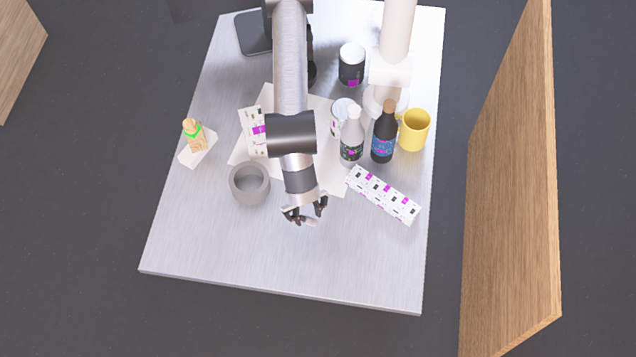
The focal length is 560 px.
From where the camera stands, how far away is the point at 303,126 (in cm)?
114.3

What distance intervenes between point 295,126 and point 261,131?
1.072 feet

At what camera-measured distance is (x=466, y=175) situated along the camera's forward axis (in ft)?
7.543

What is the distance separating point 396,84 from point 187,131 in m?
0.535

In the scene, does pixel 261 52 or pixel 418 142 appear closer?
pixel 418 142

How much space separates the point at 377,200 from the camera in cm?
140.9

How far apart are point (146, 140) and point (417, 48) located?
1.282m

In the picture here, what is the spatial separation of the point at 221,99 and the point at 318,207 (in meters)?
0.514

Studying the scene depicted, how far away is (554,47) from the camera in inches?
102.40

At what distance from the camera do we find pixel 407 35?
4.384ft

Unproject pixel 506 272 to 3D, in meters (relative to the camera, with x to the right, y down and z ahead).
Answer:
(0.499, 0.249, 1.499)

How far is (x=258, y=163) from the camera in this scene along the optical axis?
4.720 feet

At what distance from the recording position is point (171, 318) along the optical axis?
2051mm

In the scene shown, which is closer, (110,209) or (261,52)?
(261,52)

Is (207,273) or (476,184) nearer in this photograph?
(207,273)

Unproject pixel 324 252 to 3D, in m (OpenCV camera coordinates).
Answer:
(0.016, 0.180, 1.376)

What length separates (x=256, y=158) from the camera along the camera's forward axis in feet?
4.908
